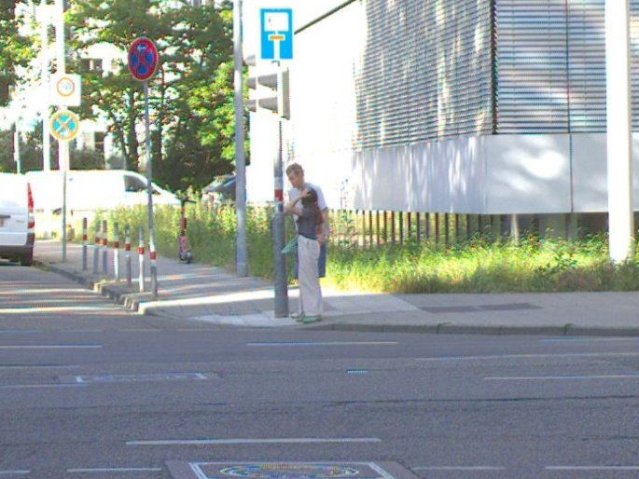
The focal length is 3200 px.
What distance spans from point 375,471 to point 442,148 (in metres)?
38.6

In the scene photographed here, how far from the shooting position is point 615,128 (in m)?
47.2

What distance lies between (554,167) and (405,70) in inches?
591

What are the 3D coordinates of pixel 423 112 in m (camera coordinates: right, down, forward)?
(1.92, -2.34, 59.33)

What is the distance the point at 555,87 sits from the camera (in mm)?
47047

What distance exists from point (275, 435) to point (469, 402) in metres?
2.90

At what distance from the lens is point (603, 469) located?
16.9 metres

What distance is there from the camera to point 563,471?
16769mm

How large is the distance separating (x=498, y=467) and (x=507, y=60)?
3170cm

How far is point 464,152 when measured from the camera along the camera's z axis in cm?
5264

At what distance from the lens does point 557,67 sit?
47055 millimetres

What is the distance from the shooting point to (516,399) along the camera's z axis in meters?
22.1

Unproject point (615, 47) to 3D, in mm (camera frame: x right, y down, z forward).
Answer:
(4367, -2820, 47137)

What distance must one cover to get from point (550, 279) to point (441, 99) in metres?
16.0

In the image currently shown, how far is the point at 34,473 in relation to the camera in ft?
55.0

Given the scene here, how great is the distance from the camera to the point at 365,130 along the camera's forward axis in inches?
2731

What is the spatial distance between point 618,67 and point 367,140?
22431 mm

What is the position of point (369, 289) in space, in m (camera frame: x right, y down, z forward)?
(0.66, 0.65, 41.60)
